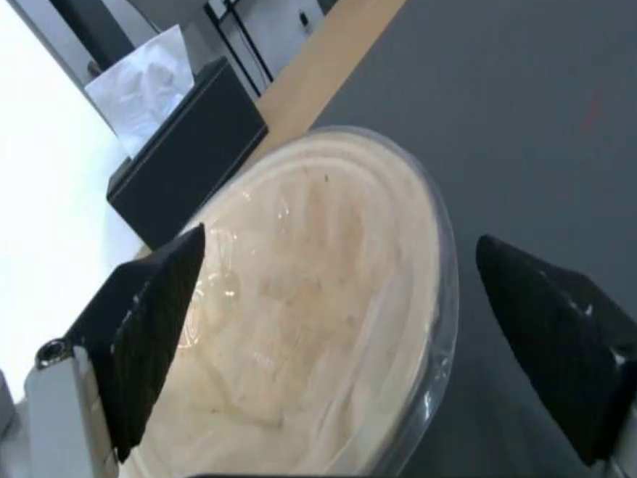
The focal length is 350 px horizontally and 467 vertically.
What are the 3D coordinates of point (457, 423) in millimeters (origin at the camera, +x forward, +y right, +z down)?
(147, 59, 58)

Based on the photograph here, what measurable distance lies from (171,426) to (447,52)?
308 mm

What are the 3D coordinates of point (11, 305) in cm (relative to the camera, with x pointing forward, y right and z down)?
(51.9, -46.9, 7.7)

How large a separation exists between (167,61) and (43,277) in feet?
1.093

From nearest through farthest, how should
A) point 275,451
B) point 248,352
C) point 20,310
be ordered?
point 275,451, point 248,352, point 20,310

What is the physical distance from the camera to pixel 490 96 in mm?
250

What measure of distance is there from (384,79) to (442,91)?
85 mm

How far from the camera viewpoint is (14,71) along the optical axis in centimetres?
47.6

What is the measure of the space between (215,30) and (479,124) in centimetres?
262.0

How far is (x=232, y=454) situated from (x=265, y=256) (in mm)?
97

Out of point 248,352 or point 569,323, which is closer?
point 569,323

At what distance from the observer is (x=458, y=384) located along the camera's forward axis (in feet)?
0.509

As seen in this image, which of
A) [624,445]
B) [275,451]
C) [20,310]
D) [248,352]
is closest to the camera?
[624,445]

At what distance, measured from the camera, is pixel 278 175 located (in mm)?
209

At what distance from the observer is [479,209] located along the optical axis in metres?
0.200

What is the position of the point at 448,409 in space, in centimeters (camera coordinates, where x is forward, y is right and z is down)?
(15.2, 5.6, 5.6)

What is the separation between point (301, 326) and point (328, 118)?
0.240m

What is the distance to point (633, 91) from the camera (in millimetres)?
186

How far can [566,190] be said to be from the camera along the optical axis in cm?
17.7

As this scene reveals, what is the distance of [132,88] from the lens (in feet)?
1.417

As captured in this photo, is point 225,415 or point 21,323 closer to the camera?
point 225,415

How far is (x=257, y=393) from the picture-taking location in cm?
17.5

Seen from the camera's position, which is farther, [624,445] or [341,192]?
[341,192]
